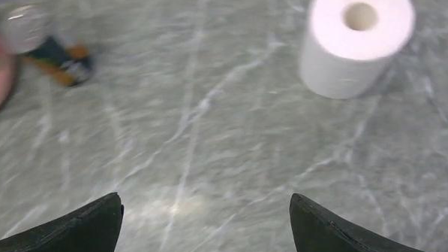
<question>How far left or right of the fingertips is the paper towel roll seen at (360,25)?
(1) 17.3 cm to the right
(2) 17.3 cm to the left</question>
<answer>1</answer>
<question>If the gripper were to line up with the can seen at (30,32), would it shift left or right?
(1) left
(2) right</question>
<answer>1</answer>
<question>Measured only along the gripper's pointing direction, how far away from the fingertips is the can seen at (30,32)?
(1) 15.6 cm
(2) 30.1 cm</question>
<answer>2</answer>
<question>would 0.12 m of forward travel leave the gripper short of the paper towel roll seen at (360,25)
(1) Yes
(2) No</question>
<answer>1</answer>
